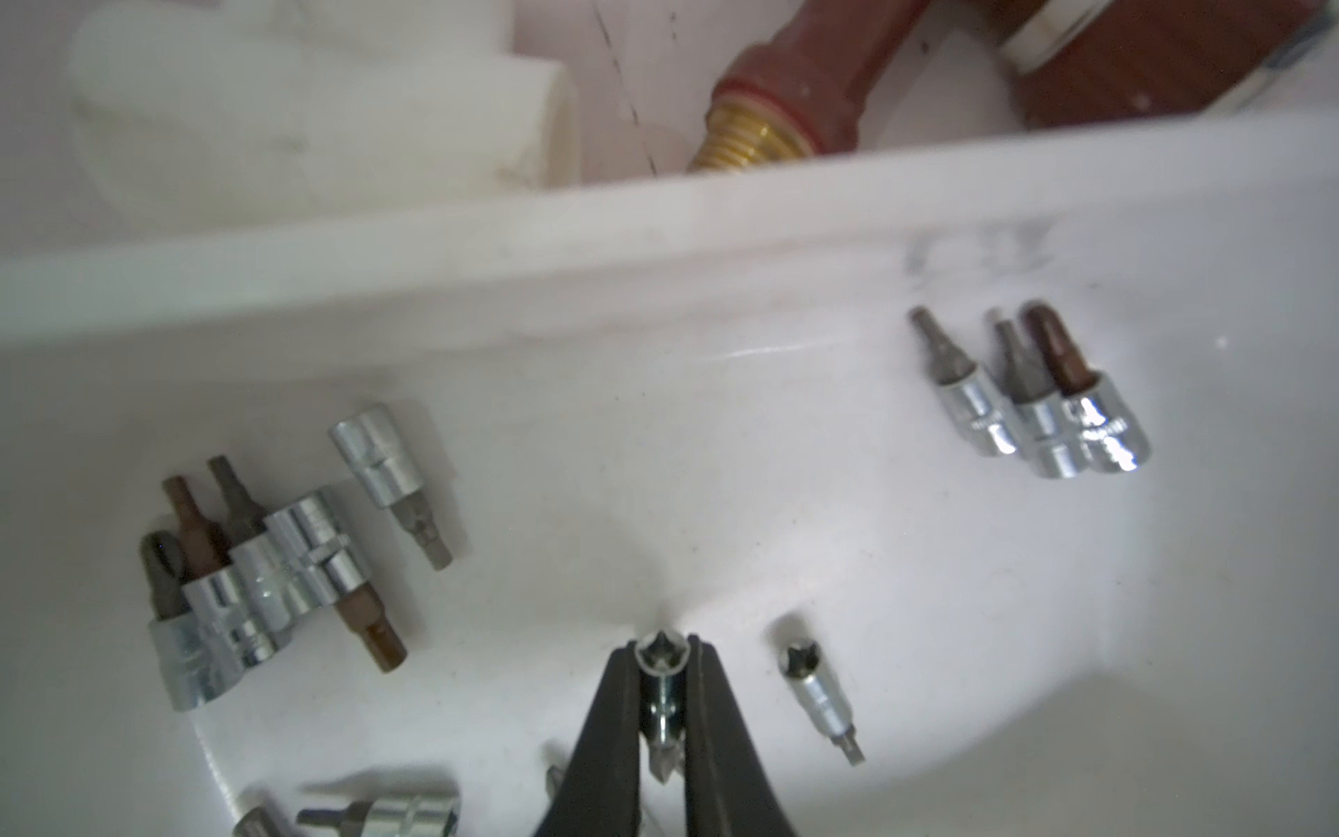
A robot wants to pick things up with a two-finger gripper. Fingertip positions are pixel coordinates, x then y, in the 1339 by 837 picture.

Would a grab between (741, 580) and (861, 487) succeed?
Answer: No

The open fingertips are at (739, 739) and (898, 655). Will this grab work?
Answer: Yes

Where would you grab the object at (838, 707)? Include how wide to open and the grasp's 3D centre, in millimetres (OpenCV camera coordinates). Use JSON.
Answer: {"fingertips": [[769, 743], [886, 665]], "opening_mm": 33, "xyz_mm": [40, 67, 113]}

